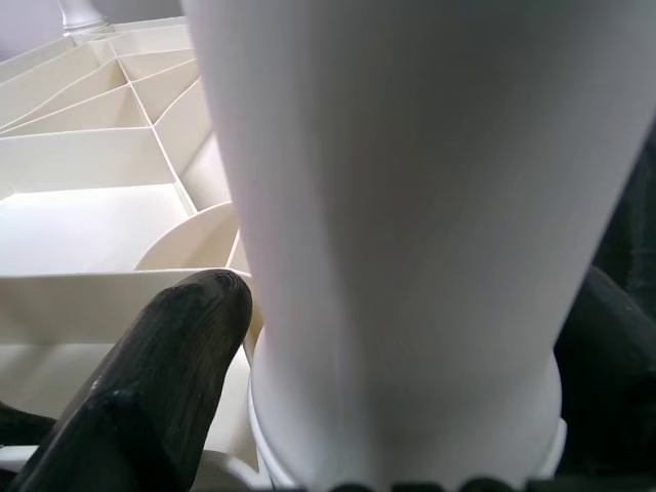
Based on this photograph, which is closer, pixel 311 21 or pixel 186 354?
pixel 311 21

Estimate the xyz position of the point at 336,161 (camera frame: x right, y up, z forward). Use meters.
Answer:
(0.001, 0.009, 0.044)

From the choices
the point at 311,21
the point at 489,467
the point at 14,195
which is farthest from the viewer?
the point at 14,195

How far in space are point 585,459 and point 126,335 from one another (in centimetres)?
7.1

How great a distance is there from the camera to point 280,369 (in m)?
0.063

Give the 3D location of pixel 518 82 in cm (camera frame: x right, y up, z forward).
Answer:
(2.0, 1.6, 4.2)

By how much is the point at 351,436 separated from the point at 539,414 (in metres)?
0.029

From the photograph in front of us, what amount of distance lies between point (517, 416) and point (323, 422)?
0.029 meters

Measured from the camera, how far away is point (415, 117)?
0.138ft

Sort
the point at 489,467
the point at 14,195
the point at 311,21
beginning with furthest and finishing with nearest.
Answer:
the point at 14,195 > the point at 489,467 > the point at 311,21

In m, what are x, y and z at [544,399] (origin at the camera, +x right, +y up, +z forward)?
(0.034, -0.024, 0.064)

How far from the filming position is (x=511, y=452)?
0.061 metres

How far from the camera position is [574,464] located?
0.201 feet

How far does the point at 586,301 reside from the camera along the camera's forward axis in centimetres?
6.5

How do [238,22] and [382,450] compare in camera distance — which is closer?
[238,22]

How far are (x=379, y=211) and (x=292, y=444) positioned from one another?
1.64 inches

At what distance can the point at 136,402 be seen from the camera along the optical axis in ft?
0.183

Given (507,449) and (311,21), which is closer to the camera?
(311,21)

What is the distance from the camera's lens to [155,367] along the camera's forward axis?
6.0 centimetres

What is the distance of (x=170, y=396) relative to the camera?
59mm

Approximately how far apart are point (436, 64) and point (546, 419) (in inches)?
2.21

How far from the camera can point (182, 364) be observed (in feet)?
0.207

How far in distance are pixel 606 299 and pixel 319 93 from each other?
0.181 feet
